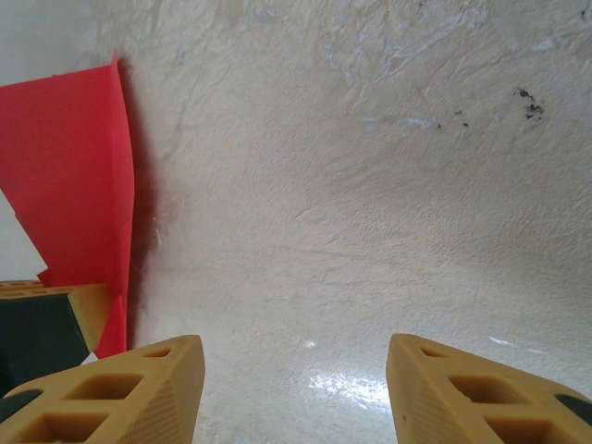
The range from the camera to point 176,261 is 20.0 centimetres.
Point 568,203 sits 10.1 centimetres from the camera.
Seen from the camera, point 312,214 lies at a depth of 14.8 centimetres.
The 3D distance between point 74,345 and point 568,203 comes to 21.9 centimetres.
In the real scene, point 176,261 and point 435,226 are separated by 13.8 centimetres, point to point.
